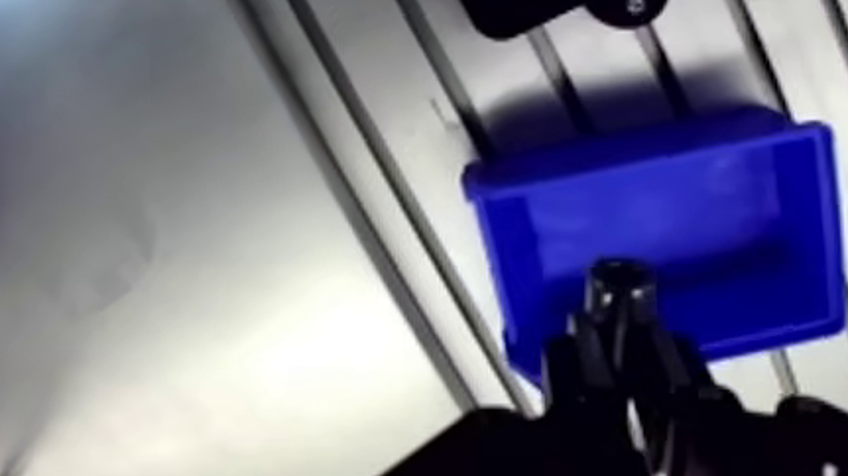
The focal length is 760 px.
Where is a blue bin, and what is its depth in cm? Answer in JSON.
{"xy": [699, 197], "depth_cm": 38.7}
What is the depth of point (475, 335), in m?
0.43
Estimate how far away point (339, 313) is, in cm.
41.6
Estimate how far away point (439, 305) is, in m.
0.42
